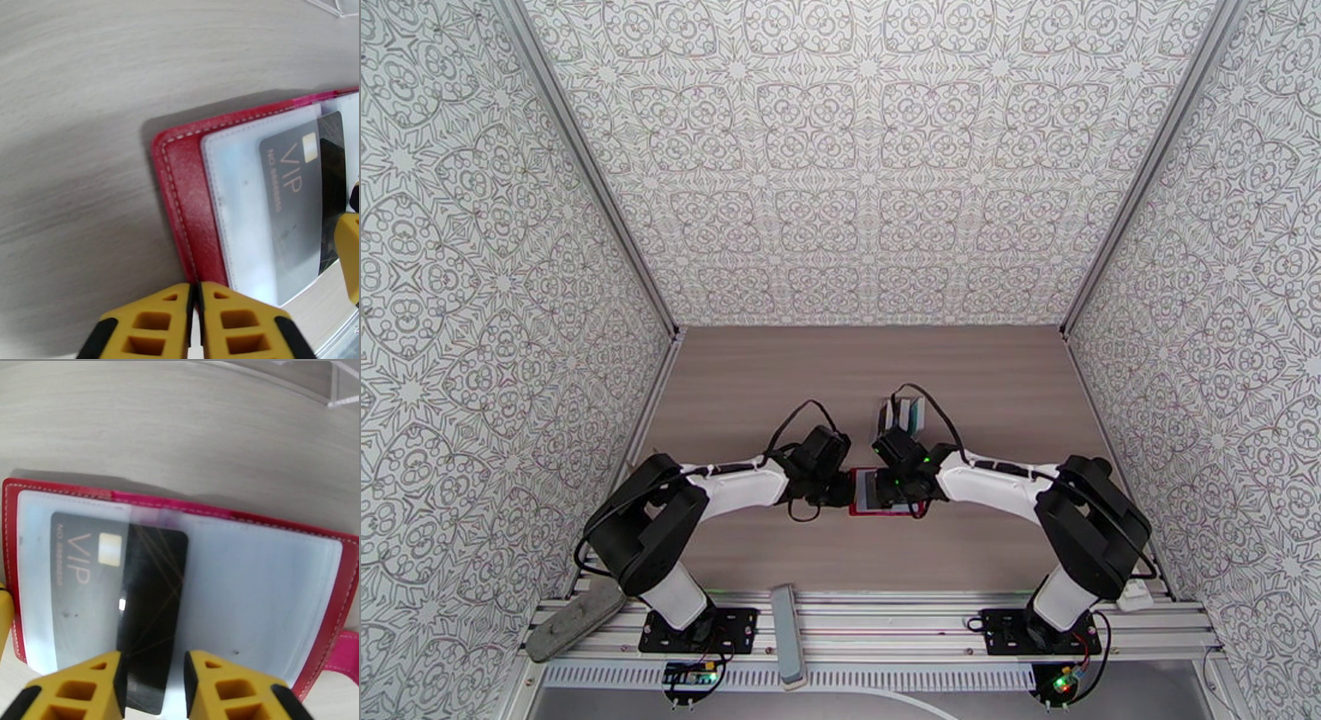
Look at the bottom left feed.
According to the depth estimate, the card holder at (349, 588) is 7.7 centimetres from the camera.
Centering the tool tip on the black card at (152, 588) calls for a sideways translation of 0.5 centimetres left.
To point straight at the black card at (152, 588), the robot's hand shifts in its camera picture up.
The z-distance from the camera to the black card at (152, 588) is 9.2 centimetres.
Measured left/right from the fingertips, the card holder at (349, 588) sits 6.9 centimetres right.
